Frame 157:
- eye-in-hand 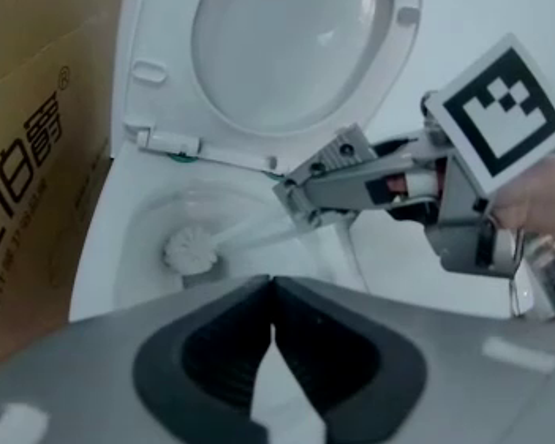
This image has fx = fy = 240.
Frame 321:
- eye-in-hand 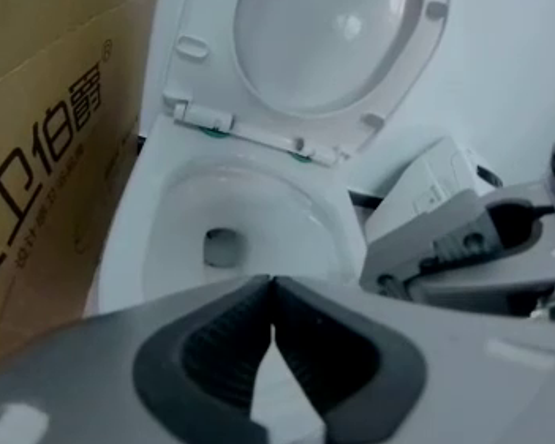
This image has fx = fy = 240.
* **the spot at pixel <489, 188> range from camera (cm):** 62
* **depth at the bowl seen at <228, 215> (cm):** 48
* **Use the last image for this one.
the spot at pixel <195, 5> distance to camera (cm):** 19
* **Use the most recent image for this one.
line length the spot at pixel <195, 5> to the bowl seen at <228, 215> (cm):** 37
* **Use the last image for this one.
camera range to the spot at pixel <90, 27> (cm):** 18
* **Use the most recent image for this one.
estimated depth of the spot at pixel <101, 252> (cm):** 53
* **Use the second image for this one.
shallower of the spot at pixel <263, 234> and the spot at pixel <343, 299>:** spot at pixel <343, 299>
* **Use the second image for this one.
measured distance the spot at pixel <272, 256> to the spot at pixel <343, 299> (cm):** 42
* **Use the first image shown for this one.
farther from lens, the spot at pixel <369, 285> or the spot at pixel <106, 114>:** spot at pixel <369, 285>
